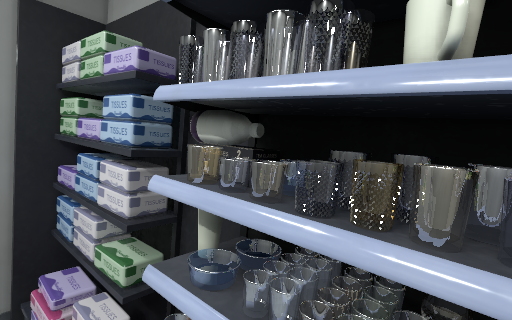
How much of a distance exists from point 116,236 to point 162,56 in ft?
3.066

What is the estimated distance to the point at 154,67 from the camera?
1144mm

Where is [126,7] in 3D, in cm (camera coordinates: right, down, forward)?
(-79.7, -93.9, 169.9)

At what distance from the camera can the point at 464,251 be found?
0.350m

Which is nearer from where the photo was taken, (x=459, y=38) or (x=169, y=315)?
(x=459, y=38)

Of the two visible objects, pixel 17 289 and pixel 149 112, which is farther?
pixel 17 289

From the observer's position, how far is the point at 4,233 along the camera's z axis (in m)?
1.599

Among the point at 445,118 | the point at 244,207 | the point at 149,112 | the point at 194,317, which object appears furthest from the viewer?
the point at 149,112

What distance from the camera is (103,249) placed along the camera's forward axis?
1.283 meters

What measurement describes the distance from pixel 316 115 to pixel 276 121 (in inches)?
6.00

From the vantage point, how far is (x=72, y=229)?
1547 millimetres

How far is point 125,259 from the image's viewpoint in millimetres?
1203

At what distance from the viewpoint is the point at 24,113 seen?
1563 mm

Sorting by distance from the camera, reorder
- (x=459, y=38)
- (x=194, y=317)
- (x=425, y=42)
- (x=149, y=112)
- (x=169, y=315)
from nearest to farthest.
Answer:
(x=459, y=38), (x=425, y=42), (x=194, y=317), (x=149, y=112), (x=169, y=315)

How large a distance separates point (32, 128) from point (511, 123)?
82.17 inches

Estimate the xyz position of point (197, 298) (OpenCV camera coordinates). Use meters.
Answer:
(-0.124, 0.294, 0.585)

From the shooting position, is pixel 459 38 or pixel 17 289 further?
pixel 17 289

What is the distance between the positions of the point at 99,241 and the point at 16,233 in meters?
0.655

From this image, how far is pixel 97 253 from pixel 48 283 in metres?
0.410

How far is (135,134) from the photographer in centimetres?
111.5

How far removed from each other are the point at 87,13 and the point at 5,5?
410mm

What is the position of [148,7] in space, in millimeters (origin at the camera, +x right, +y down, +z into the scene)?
(-574, -815, 1475)

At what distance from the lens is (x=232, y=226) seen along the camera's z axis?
107.6 cm
